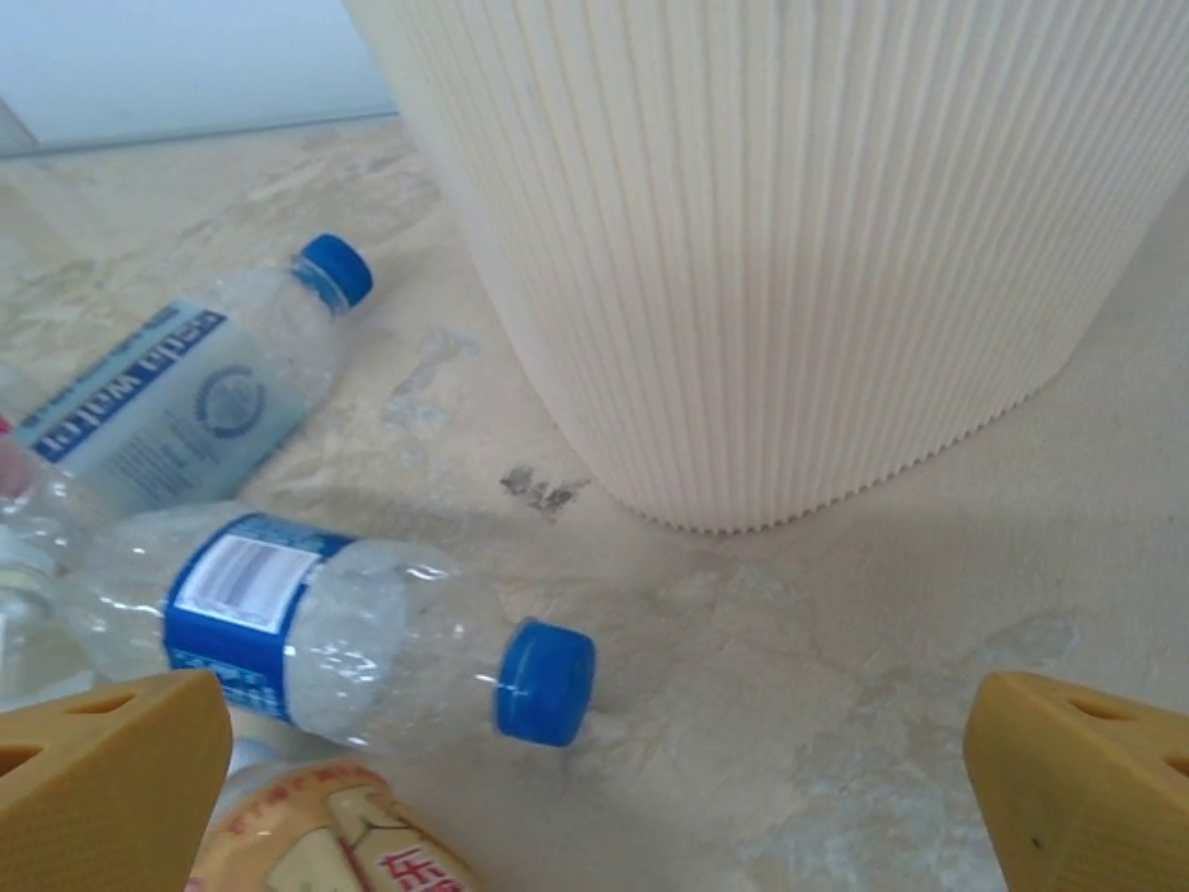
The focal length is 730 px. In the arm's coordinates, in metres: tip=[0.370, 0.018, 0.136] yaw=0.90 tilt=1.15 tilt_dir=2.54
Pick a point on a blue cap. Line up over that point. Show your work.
Blue cap: at (545, 684)
Going straight down, the gripper lands at: (669, 866)
Offset right in the image ≈ -0.027 m
Offset up in the image ≈ 0.035 m
Image right, in the arm's axes = (cos(yaw), sin(yaw)) = (cos(0.90), sin(0.90)) = (0.622, 0.783)
Image up, in the arm's axes = (-sin(yaw), cos(yaw)) = (-0.783, 0.622)
Move = offset right × image right + offset up × image up = -0.027 × (0.622, 0.783) + 0.035 × (-0.783, 0.622) = (-0.044, 0.001) m
New position = tip + move = (0.370, 0.018) + (-0.044, 0.001) = (0.326, 0.019) m
Distance to move = √((-0.044)² + 0.001²) = 0.044 m
Lined up already (within 0.02 m)? 0.044 ≥ 0.02, so no
